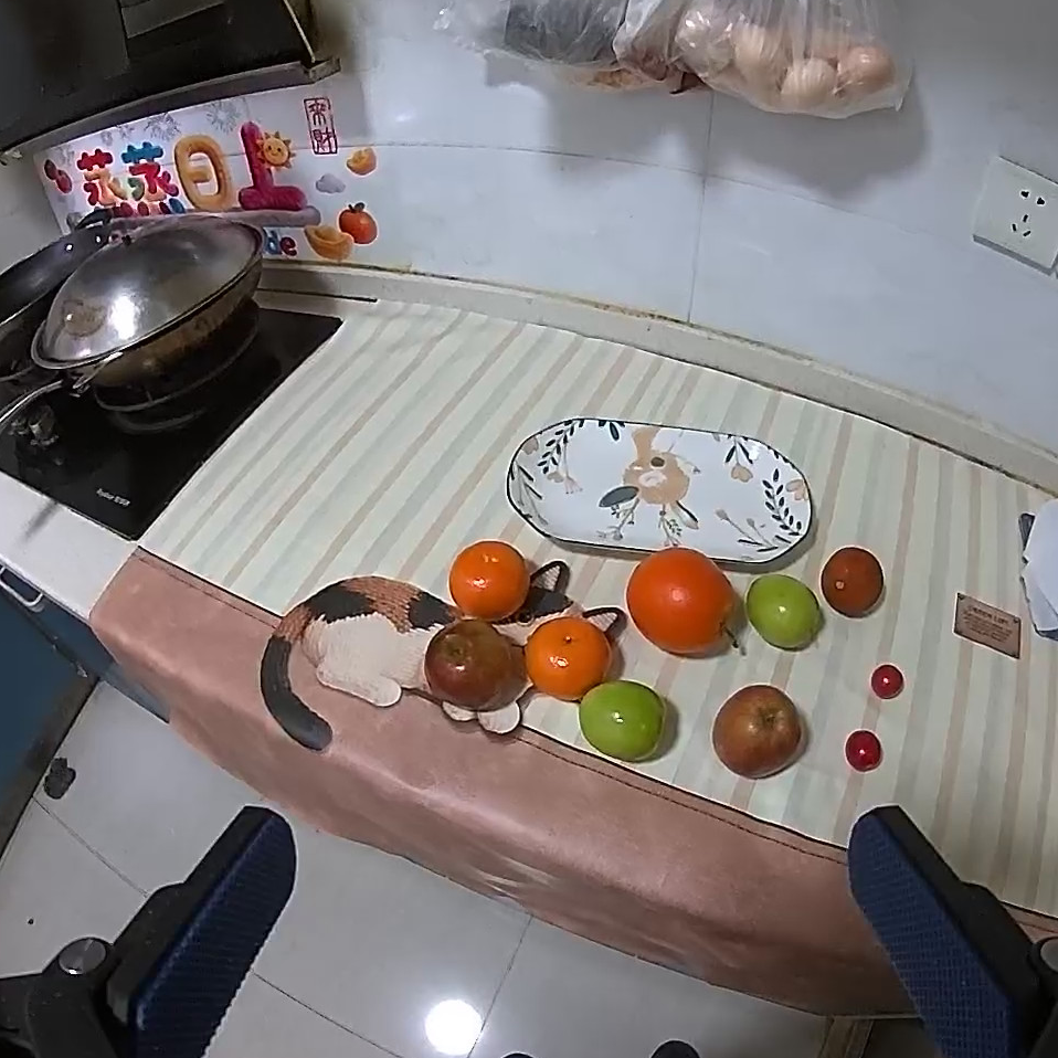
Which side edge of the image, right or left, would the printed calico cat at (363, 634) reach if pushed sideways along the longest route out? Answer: right
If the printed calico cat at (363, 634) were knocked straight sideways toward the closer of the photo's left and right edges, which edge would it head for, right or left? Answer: left
